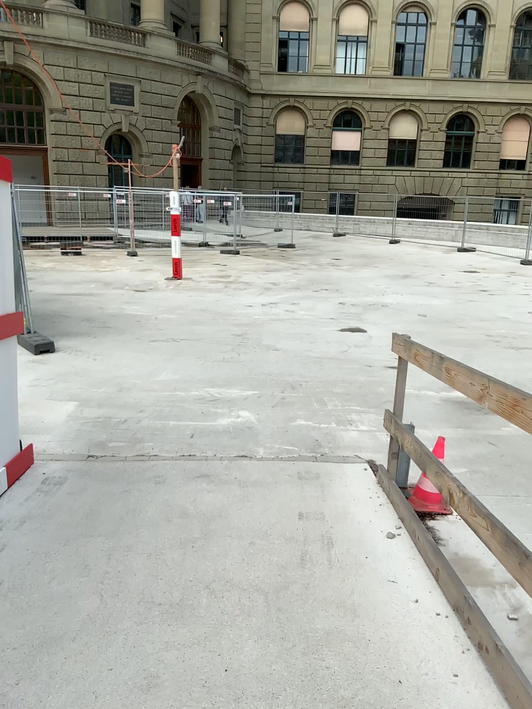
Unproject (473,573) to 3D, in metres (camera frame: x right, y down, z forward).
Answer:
(1.17, 1.25, 3.33)

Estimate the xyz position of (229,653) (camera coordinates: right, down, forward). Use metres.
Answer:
(-0.14, 1.16, 2.28)

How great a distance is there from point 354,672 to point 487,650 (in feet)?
1.63

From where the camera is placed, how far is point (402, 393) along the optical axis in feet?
12.2

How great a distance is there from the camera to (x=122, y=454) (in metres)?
4.45

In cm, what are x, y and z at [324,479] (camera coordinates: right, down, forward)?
(39, 87, 405)

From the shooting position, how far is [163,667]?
7.20 ft

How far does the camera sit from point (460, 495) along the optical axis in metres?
2.54

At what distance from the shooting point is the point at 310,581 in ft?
9.17

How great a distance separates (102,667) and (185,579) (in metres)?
0.65

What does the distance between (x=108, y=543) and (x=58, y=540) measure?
273 millimetres

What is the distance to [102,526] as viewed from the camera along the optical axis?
3311mm

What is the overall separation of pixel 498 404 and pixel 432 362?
67cm

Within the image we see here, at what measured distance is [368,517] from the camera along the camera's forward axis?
3.49 metres

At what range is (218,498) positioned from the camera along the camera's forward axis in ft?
12.2

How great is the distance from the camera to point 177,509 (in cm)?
355

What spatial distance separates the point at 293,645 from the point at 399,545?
40.4 inches
